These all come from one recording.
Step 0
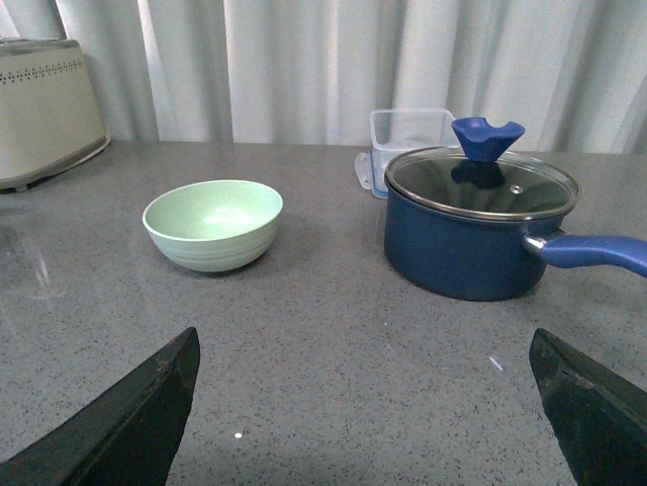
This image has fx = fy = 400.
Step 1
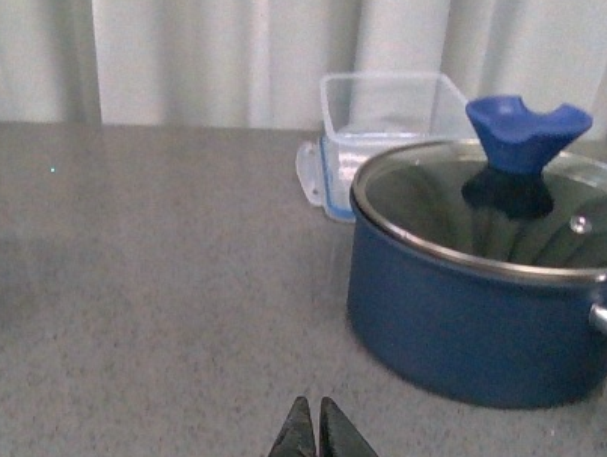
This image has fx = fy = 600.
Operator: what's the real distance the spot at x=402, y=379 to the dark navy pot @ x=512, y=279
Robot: 0.096 metres
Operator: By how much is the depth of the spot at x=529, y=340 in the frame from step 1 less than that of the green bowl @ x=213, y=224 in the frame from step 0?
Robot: 0.163 metres
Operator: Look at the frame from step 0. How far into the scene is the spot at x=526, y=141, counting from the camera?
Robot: 0.732 metres
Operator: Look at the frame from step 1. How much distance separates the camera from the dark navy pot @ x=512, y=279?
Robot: 0.273 metres
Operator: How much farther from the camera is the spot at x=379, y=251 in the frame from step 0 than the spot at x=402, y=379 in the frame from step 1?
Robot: 0.095 metres
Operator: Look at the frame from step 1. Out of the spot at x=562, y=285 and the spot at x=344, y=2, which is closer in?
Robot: The spot at x=562, y=285
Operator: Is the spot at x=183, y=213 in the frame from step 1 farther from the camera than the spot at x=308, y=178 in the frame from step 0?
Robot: Nope
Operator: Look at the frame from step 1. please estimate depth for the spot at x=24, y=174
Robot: 0.579 metres
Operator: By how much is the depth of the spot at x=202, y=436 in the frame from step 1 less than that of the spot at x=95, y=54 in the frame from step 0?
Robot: 0.414 metres
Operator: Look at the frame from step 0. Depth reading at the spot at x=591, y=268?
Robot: 0.402 metres
